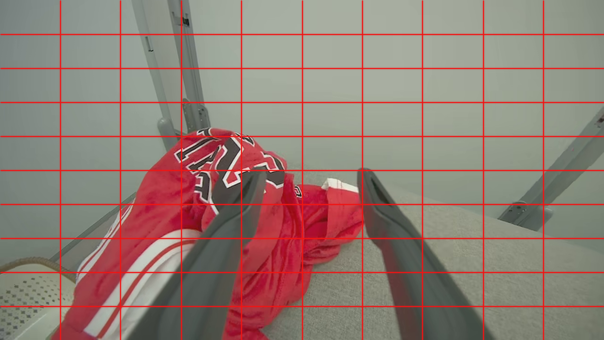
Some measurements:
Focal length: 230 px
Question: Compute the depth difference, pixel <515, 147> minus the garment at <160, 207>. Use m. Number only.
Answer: 0.285

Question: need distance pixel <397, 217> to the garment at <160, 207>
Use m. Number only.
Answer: 0.211

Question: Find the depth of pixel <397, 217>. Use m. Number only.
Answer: 0.077

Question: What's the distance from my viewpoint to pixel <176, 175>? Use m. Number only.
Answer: 0.241

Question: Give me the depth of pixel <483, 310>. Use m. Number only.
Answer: 0.222

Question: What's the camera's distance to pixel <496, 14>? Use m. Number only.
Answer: 0.392

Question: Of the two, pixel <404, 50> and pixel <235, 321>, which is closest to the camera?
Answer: pixel <235, 321>

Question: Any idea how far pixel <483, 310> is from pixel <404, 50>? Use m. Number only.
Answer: 0.467

